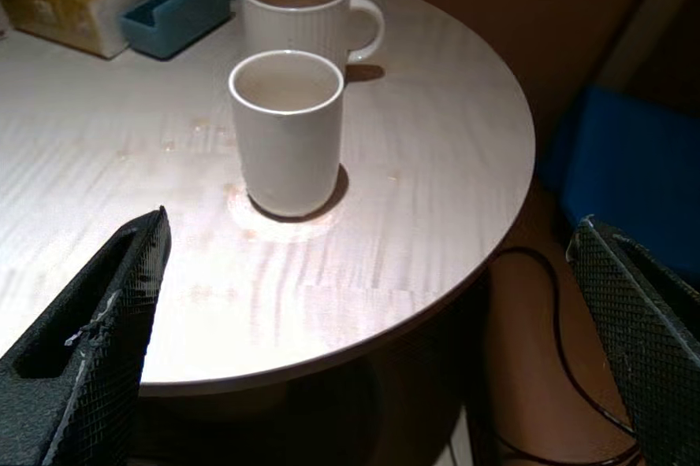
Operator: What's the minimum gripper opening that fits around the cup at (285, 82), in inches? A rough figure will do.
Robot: Somewhere near 3 in.
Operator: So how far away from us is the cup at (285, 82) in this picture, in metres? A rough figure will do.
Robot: Depth: 0.35 m.
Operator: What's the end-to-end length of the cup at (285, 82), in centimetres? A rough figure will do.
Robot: It comes to about 11 cm.
